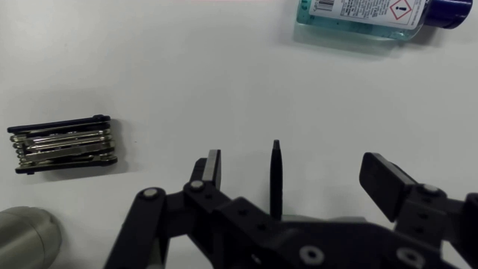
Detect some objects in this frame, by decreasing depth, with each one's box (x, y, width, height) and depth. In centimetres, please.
1. silver metal cylinder: [0, 207, 61, 62]; 22.4 cm
2. folding multi-tool: [7, 115, 110, 59]; 21.9 cm
3. clear blue sanitizer bottle: [297, 0, 175, 40]; 17.9 cm
4. black pen: [270, 140, 13, 80]; 17.6 cm

